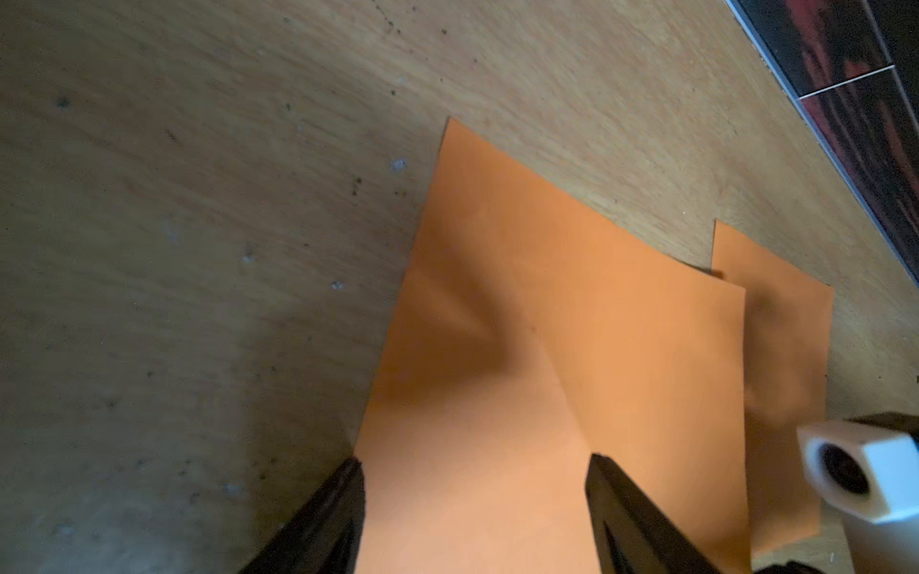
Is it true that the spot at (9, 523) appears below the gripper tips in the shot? Yes.
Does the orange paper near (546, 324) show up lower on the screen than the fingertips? No.
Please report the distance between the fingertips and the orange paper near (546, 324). About 6.4 centimeters.
